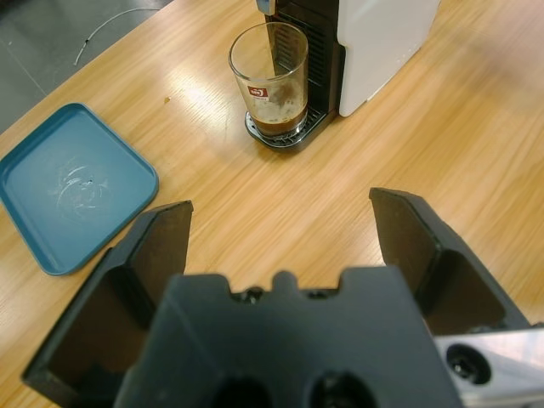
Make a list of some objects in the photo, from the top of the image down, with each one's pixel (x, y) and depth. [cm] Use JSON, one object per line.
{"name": "coffee machine", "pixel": [355, 47], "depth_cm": 22.5}
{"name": "clear glass cup", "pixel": [269, 61], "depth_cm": 26.8}
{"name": "blue plastic tray", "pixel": [72, 184], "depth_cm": 33.2}

